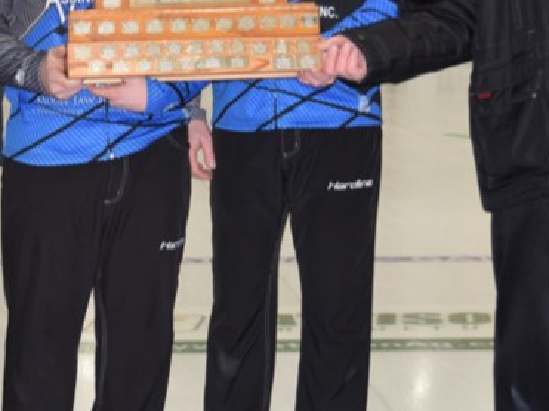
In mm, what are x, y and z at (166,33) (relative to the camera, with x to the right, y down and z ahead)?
(-219, -350, 3030)

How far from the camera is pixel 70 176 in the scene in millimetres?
3278

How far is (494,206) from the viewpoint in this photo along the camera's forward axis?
11.0 feet

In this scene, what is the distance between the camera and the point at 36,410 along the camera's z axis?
3.36 metres

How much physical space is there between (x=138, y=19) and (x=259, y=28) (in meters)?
0.25

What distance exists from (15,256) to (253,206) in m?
0.56

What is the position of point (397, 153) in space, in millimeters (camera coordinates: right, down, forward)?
(937, -405, 11601)

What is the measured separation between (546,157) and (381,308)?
9.61ft

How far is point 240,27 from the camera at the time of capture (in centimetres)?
306

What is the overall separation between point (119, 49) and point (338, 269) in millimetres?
822

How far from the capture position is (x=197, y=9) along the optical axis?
121 inches

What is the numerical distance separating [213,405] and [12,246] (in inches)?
24.7

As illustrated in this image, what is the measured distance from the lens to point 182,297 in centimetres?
630

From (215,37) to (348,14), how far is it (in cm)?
48

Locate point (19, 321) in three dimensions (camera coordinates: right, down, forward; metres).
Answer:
(-0.57, 0.26, 3.35)

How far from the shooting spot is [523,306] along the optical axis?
3346 mm

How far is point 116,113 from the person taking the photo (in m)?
3.26

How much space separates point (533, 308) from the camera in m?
3.34
